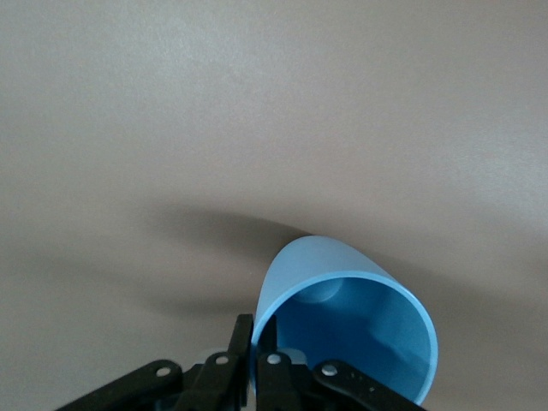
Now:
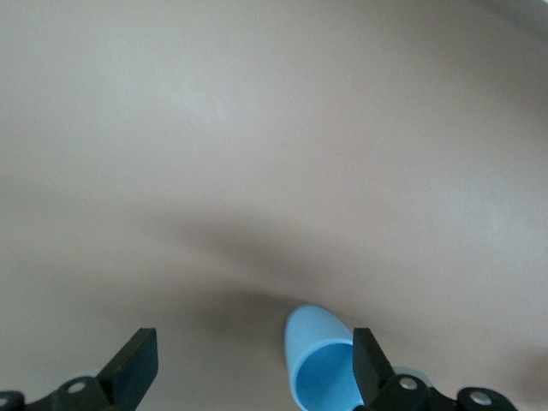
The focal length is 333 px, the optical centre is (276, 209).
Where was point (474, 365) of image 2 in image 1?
out of view
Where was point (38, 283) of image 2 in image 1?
out of view
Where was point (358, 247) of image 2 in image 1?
[387, 140]
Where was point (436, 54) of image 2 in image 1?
out of view
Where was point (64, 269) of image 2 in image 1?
out of view
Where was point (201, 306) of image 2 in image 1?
[128, 249]
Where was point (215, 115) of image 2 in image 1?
out of view
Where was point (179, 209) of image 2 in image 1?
[68, 80]
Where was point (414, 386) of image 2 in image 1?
on the gripper
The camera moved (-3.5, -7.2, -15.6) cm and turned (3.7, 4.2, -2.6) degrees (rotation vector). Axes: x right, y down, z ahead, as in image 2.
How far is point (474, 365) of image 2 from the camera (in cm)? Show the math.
Same point in image 1: out of view, so can't triangulate
Depth ≈ 43.0 cm
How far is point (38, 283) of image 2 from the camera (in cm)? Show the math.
Same point in image 1: out of view, so can't triangulate
Depth ≈ 34.5 cm
